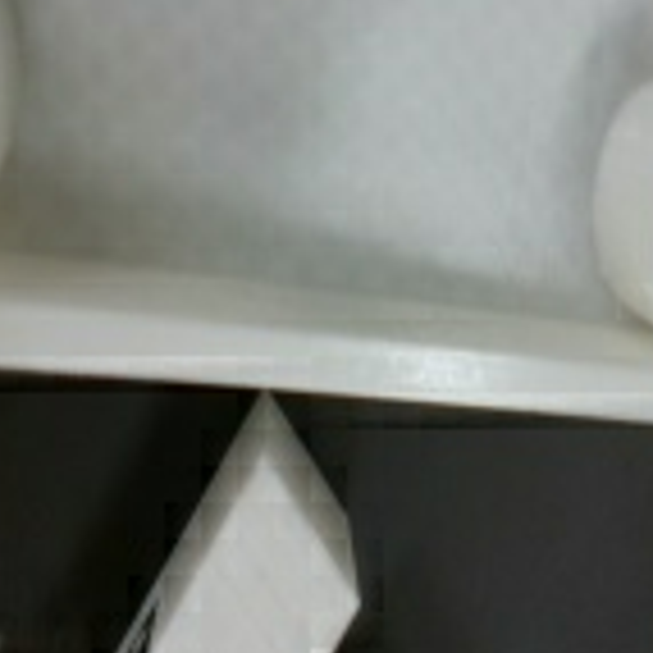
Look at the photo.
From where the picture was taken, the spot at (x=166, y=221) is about 0.154 meters away.
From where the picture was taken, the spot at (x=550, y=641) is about 0.202 meters away.
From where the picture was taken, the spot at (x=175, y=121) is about 0.152 meters away.
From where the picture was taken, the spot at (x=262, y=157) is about 0.157 meters away.
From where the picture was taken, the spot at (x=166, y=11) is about 0.149 meters away.
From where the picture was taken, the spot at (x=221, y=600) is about 0.161 meters away.
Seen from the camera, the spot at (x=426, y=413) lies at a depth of 0.191 meters.
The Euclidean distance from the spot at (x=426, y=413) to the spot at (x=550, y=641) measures 0.053 meters.
